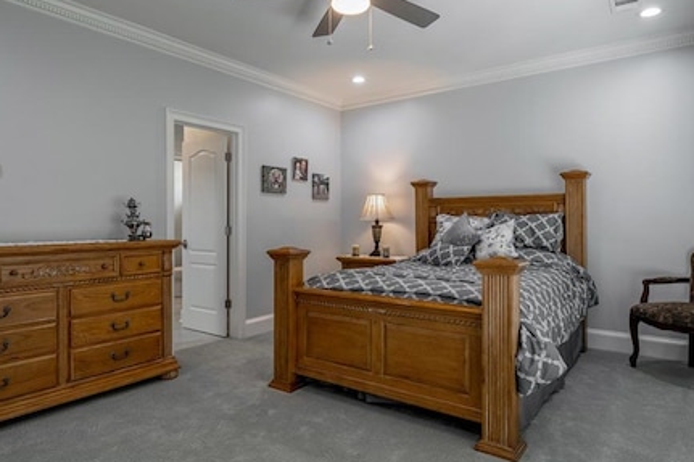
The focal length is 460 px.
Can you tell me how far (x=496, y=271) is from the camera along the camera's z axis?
7.50 ft

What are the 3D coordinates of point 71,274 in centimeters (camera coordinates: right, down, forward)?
(-170, 27, 281)

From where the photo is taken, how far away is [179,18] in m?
3.44

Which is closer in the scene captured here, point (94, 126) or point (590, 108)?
point (94, 126)

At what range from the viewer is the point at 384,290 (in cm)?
288

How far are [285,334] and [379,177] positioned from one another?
279 cm

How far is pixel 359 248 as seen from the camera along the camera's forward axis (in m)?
5.54

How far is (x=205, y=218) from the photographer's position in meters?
4.74

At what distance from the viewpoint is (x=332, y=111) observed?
5.67 metres

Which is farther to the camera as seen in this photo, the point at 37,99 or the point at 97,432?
the point at 37,99

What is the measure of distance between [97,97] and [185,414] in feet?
7.81

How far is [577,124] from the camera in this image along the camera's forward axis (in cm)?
428

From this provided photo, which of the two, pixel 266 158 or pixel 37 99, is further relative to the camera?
pixel 266 158

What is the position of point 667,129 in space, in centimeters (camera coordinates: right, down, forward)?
(264, -84, 390)

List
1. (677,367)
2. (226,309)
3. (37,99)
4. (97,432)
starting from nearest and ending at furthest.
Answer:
(97,432)
(37,99)
(677,367)
(226,309)

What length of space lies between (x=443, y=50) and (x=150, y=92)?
2541mm

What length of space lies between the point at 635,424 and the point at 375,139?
379 centimetres

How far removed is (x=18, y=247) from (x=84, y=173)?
0.94m

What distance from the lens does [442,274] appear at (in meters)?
3.41

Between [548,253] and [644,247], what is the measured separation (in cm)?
84

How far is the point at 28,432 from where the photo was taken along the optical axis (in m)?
2.50

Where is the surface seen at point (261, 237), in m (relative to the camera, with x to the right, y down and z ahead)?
(-0.88, 0.06, 4.75)

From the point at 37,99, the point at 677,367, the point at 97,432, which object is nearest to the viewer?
the point at 97,432
